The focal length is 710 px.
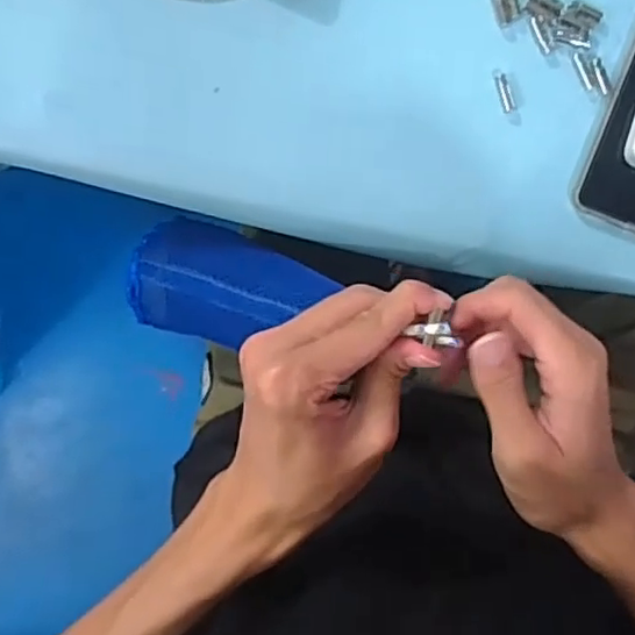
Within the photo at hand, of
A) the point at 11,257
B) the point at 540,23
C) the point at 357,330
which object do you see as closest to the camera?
the point at 357,330

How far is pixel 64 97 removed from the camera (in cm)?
51.0

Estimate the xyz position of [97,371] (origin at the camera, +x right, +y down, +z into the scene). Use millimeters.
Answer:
(-379, 97, 1376)

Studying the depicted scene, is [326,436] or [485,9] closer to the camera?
[326,436]

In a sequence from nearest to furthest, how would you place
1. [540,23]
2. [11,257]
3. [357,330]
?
[357,330]
[540,23]
[11,257]

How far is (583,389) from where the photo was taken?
303 millimetres

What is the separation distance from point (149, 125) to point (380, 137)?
156 millimetres

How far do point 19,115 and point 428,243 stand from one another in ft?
0.94

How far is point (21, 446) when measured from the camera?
136.6cm

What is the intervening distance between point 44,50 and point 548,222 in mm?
356

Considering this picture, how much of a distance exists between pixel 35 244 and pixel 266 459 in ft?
3.62

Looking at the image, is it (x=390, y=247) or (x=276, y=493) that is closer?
(x=276, y=493)

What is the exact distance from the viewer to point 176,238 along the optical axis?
0.57 m

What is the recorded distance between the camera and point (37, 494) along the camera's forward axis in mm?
1398

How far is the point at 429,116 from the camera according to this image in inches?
19.08

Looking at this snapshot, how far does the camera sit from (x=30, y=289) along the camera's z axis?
133.8 cm

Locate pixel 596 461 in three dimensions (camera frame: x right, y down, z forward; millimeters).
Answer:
(131, 67, 316)

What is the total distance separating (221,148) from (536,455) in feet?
1.03

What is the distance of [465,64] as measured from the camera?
1.563 feet

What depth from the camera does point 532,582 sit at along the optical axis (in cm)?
36.0

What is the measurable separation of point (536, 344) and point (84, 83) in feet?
1.18

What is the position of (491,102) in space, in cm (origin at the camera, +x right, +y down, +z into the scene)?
(12.2, -14.8, 47.7)

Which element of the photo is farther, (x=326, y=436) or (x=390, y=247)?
(x=390, y=247)
